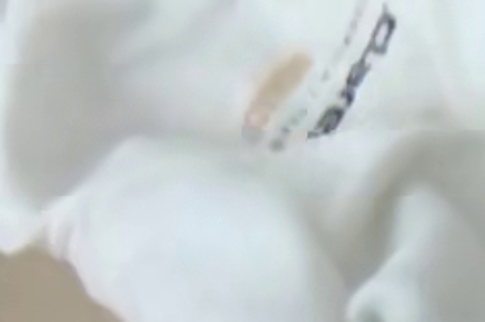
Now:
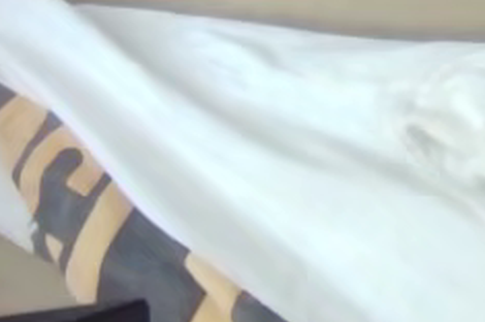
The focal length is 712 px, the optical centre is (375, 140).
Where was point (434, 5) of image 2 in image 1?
out of view
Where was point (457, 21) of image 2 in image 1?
out of view
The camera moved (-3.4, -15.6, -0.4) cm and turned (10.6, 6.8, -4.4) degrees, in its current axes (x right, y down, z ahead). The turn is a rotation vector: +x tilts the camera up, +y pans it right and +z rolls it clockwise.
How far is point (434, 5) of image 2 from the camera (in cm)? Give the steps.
Match in image 1: out of view, so can't triangulate
Estimated depth ≈ 28.5 cm
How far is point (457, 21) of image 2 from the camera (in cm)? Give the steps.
Match in image 1: out of view, so can't triangulate
Estimated depth ≈ 28.0 cm
